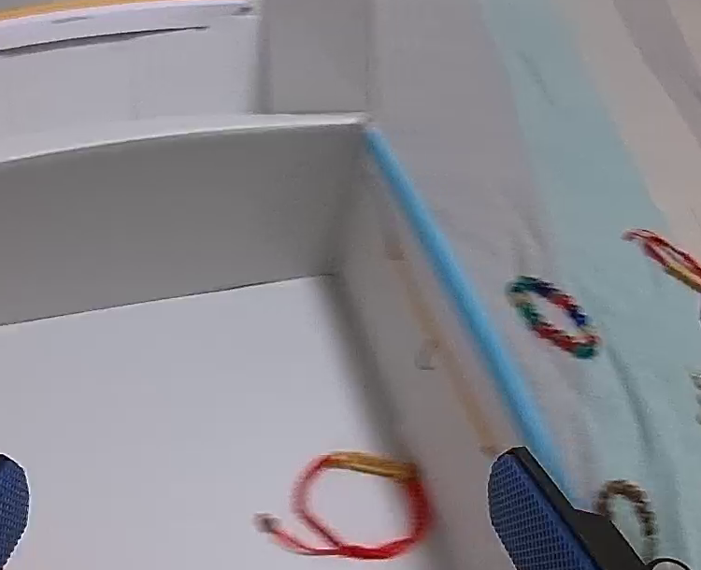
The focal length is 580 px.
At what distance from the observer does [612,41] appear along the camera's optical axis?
81.8cm

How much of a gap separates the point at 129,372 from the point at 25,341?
71 millimetres

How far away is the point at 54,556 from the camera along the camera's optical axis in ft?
0.770

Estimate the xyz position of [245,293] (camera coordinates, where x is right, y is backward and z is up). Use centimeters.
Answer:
(-6.6, -36.0, -0.6)

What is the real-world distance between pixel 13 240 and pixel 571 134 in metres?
0.546

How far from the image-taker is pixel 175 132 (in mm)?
263

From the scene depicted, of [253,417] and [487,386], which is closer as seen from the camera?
[487,386]

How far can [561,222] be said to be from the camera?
0.470m

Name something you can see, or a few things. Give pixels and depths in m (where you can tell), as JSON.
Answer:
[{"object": "white box", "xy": [112, 215], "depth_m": 0.282}, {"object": "red cord bracelet", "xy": [355, 519]}]

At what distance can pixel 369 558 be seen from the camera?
0.882 feet

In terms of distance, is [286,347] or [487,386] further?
[286,347]

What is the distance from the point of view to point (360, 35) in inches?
11.69

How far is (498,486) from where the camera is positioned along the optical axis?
0.108 m

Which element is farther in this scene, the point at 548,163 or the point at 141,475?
the point at 548,163

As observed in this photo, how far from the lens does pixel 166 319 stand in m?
0.336

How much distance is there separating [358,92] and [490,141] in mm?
266

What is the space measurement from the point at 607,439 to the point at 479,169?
26.1cm

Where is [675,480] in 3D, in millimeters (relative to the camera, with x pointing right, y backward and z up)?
(225, -328, -127)
